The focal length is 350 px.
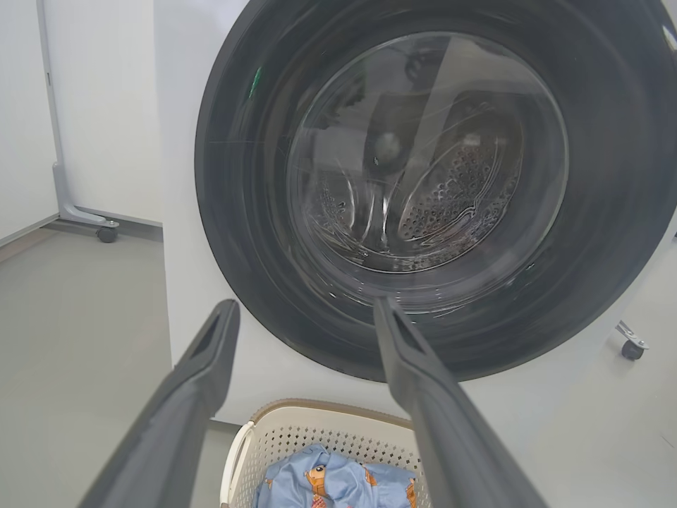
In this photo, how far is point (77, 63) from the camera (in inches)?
26.62

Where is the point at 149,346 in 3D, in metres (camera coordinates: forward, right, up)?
(0.591, -0.340, -0.167)

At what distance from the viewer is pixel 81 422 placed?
1.480 feet

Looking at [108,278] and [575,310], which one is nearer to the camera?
[575,310]

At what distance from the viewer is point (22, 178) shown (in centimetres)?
69.4

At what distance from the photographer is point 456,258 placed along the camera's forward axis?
368mm

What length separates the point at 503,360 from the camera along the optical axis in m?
0.330

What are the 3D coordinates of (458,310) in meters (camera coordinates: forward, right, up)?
(0.354, 0.116, -0.056)

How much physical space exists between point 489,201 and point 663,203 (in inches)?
4.81

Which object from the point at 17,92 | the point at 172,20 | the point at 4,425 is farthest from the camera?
the point at 17,92

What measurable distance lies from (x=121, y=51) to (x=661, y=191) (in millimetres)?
889

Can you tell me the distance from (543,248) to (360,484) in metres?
0.317

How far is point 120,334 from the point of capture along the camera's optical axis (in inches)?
23.54

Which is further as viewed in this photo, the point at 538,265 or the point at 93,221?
the point at 93,221

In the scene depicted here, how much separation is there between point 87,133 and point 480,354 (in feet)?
2.975

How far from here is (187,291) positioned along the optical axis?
0.384 m

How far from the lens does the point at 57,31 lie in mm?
648
